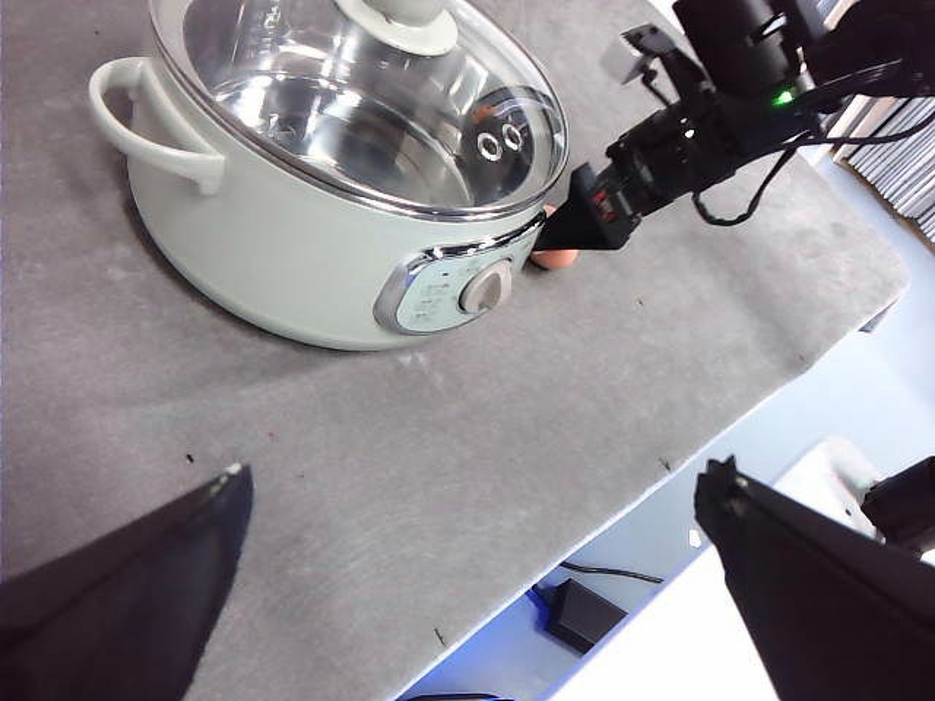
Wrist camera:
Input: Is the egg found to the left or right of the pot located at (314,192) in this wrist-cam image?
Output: Right.
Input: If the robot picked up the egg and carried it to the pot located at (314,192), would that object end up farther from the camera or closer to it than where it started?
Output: Closer.
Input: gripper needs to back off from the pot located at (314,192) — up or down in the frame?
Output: Down.
